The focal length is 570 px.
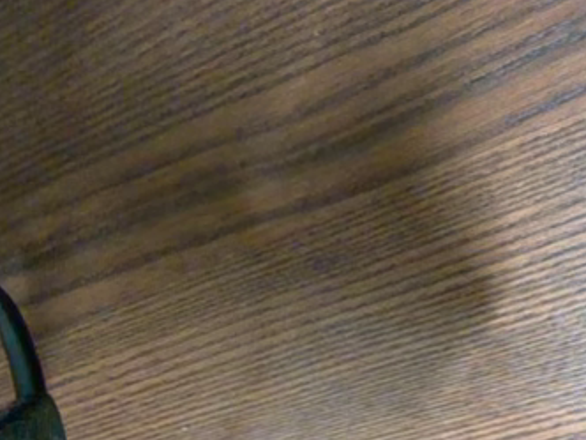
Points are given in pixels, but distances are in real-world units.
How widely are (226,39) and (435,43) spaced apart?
1.87 inches

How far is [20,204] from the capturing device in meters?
0.160

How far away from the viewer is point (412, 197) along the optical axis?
0.127 m

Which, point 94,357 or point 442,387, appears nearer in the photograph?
point 442,387

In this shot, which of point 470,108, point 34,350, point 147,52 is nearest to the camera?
point 470,108

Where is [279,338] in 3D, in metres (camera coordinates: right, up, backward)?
(-0.003, -0.030, -0.145)

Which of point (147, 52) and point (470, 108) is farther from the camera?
point (147, 52)

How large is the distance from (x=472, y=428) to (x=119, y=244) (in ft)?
0.328

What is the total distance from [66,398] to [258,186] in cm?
8.8

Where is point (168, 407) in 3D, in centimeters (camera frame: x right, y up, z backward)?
(-3.4, -5.1, -16.0)

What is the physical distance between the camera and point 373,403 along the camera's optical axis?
0.141 metres

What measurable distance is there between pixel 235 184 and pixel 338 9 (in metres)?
0.047

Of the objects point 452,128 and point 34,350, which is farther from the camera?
point 34,350

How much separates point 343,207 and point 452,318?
3.6cm

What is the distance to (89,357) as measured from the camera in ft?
0.538

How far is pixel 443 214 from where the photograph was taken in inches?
4.95

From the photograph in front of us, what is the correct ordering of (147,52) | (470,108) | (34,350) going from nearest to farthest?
(470,108) < (147,52) < (34,350)

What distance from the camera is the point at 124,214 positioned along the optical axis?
0.151 metres

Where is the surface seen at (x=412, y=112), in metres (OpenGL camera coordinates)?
(0.026, 0.024, -0.123)

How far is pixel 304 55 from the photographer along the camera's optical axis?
0.128 metres

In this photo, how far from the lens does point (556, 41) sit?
112 mm

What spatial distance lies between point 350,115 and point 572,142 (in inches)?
1.88

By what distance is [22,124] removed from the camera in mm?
155
